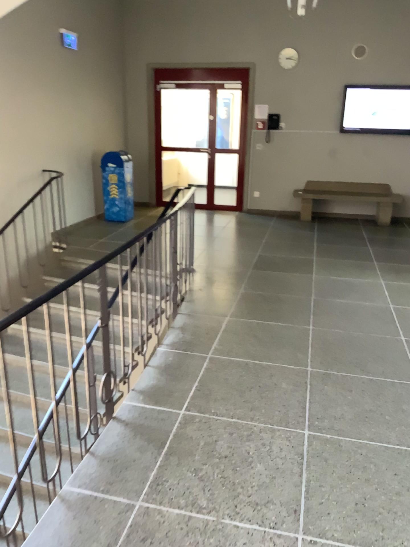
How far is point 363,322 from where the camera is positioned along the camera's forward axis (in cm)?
379

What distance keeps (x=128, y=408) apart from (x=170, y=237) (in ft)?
5.82

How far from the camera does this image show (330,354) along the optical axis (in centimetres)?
325

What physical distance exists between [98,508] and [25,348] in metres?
1.13

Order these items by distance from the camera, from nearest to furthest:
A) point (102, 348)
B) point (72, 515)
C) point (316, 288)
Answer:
point (72, 515) → point (102, 348) → point (316, 288)

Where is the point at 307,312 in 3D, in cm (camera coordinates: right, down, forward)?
(90, 39, 398)

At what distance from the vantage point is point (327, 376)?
2.98 metres

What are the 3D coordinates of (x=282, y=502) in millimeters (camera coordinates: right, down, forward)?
(337, 1016, 1983)

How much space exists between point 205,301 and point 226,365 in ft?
3.83

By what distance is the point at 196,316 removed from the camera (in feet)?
12.7

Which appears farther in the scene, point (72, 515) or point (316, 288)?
point (316, 288)

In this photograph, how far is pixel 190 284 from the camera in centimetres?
466

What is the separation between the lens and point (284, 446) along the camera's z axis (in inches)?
91.4

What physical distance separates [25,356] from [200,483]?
137cm

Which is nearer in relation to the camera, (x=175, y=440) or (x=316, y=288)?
(x=175, y=440)

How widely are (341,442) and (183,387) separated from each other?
98 centimetres

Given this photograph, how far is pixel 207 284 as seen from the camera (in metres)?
4.66

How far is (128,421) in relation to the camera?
2504 mm

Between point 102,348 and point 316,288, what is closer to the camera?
point 102,348

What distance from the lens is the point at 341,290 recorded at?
14.8 ft

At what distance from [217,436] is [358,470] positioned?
0.70 meters

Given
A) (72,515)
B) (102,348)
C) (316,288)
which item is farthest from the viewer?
(316,288)

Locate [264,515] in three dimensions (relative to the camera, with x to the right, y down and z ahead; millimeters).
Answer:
(254, 1036, 1917)
